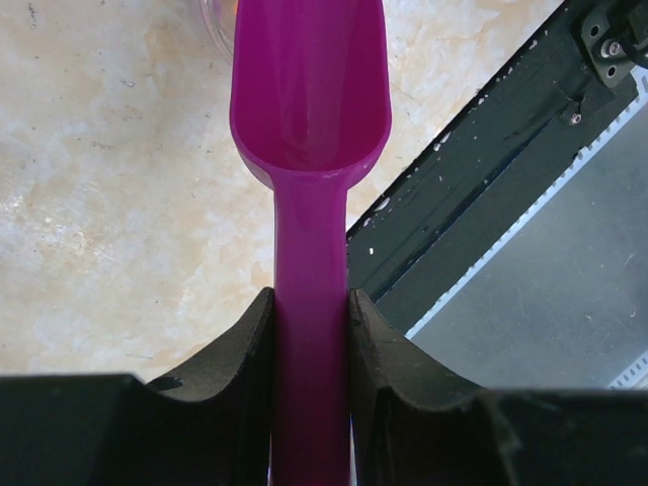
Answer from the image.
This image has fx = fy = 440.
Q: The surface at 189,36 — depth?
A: 0.242 m
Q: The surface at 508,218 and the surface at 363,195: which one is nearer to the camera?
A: the surface at 363,195
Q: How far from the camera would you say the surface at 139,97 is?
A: 0.246 m
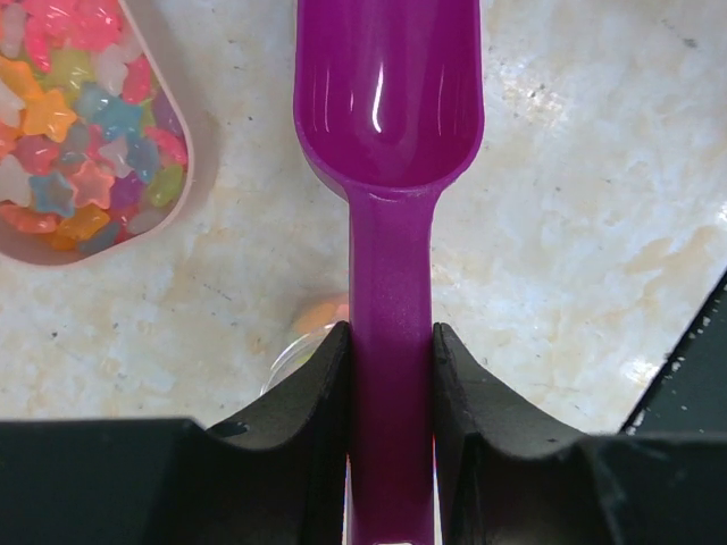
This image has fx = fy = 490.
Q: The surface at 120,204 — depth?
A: 0.227 m
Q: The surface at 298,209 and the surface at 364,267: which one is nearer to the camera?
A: the surface at 364,267
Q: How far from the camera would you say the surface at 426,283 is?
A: 0.128 m
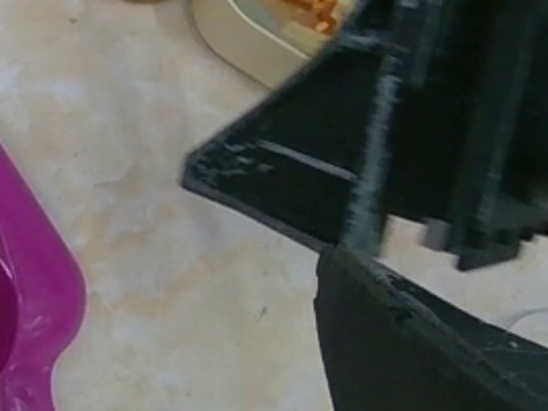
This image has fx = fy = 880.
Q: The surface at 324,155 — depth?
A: 0.279 m
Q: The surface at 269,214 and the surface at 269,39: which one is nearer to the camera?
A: the surface at 269,214
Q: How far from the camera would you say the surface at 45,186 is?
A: 0.410 m
